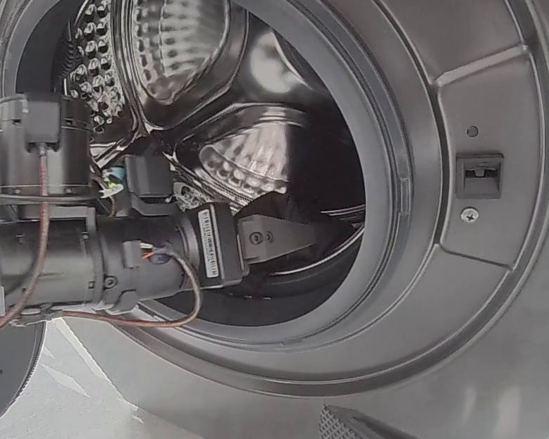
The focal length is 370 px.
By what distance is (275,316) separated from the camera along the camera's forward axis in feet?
1.007

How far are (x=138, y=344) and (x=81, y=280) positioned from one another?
0.244 meters

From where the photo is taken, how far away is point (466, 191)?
178 millimetres

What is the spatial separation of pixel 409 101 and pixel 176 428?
0.527m

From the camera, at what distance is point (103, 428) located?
487mm

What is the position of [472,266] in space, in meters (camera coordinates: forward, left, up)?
(0.201, -0.109, -0.024)

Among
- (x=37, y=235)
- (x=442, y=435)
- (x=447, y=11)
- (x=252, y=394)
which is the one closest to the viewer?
(x=447, y=11)

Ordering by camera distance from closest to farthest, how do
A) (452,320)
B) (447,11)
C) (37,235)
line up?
(447,11) < (37,235) < (452,320)

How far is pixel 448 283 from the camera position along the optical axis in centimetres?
21.4

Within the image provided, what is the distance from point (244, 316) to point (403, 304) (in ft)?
0.456

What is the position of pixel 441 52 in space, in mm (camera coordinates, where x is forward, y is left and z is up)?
(147, -72, 66)

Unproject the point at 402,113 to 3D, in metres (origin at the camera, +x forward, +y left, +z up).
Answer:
(0.168, -0.059, 0.047)

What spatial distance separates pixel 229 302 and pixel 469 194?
0.235 meters

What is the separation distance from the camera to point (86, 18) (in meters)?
0.245

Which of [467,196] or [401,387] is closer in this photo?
[467,196]

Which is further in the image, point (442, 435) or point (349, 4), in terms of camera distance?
point (442, 435)

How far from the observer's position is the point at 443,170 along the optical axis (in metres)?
0.177

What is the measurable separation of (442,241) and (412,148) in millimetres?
55

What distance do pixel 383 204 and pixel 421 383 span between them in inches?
5.67

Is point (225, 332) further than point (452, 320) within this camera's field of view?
Yes

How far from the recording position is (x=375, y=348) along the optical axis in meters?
0.268

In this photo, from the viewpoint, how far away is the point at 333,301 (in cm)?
25.0

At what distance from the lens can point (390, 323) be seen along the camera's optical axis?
0.249 metres
